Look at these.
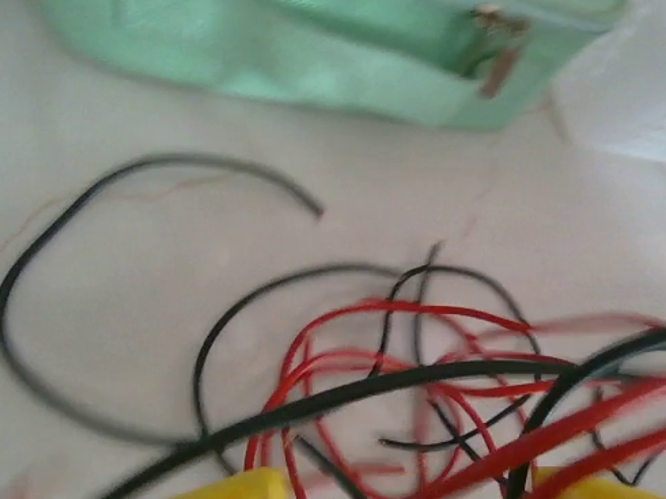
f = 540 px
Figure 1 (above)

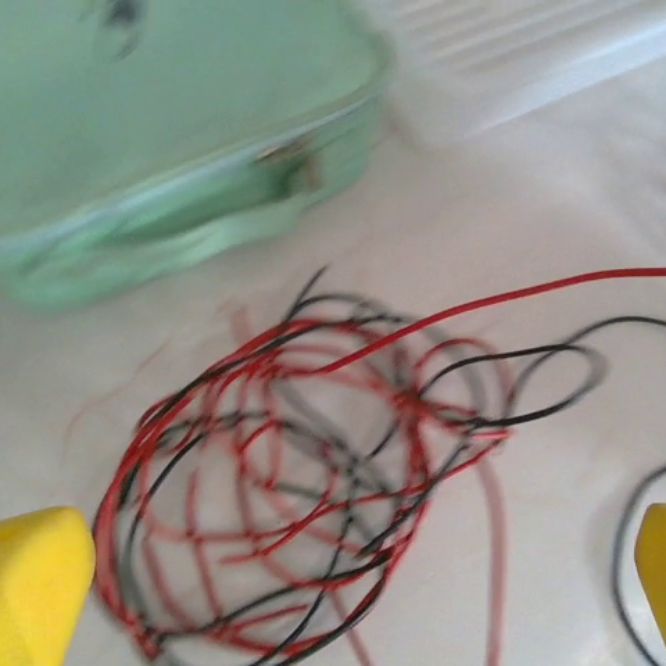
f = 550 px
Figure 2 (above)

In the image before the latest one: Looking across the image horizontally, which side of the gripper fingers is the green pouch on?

right

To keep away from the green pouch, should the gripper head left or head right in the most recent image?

right

